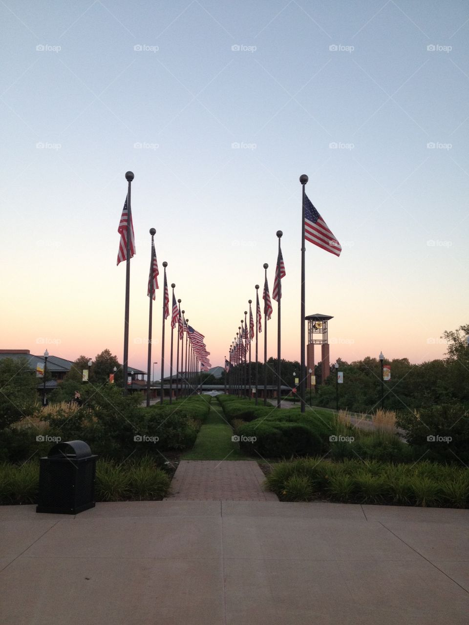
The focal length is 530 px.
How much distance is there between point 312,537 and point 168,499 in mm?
3373

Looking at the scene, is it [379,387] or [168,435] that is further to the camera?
[379,387]

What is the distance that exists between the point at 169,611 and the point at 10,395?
923cm

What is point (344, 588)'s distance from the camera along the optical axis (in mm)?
5348

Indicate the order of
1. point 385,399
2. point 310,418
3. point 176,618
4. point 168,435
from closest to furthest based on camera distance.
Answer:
point 176,618 → point 168,435 → point 310,418 → point 385,399

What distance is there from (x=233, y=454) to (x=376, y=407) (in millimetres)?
29459

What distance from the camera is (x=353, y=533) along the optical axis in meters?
7.35

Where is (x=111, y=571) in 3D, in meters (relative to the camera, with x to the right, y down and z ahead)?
(-1.33, 2.81, 5.73)

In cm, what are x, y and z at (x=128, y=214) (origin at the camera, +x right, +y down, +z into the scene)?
(-397, -366, 1970)

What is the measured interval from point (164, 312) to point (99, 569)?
25782mm

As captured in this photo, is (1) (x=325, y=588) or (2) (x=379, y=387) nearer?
(1) (x=325, y=588)

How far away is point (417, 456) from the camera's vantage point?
13.0m

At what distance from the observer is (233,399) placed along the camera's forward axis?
1934 inches

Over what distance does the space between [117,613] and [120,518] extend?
3342 millimetres

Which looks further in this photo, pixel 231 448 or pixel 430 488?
pixel 231 448

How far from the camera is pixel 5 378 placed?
571 inches

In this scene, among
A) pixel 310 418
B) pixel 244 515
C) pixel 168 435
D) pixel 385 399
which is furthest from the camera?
pixel 385 399

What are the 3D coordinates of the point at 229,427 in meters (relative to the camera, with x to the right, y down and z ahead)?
(-0.23, 5.77, 26.61)

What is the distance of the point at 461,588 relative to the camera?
5406mm

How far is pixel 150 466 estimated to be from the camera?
11.1m

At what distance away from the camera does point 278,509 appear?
8.77m

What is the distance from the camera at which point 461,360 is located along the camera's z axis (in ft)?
116

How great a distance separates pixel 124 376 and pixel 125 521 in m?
13.2
